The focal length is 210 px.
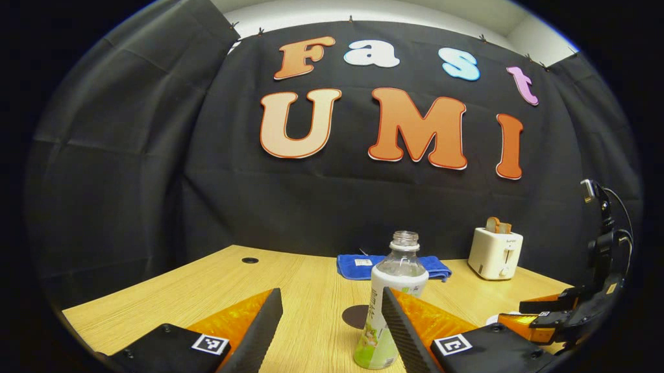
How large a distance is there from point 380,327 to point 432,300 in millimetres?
281

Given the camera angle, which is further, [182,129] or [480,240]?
[182,129]

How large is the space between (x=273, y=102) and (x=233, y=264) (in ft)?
2.155

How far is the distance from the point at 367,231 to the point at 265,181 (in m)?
0.386

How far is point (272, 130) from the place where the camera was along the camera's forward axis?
0.702 metres

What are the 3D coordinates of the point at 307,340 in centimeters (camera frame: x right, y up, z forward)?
(-3.6, -24.7, 21.7)

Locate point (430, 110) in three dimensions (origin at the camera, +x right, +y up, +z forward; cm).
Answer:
(35.7, 32.2, 65.3)

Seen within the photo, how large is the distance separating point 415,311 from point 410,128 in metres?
0.674

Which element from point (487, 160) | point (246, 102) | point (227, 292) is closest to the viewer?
point (227, 292)

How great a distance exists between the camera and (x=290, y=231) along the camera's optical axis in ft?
2.148

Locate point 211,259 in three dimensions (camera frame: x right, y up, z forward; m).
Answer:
(-0.350, -0.230, 0.491)

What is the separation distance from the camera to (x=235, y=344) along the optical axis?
5.8cm

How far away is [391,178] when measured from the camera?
0.644 metres

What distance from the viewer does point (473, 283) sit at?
0.413 metres

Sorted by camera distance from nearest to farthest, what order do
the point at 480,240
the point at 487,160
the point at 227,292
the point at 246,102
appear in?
the point at 227,292 → the point at 480,240 → the point at 487,160 → the point at 246,102

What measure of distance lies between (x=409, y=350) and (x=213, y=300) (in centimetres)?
36.7

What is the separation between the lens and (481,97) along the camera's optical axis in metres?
0.636

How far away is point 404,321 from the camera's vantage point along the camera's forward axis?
0.277ft

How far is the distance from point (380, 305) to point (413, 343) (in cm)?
10.1

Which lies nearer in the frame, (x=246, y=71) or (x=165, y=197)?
(x=165, y=197)

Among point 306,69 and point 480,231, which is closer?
point 480,231

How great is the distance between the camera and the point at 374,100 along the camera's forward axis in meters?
0.682

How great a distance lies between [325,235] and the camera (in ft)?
2.127
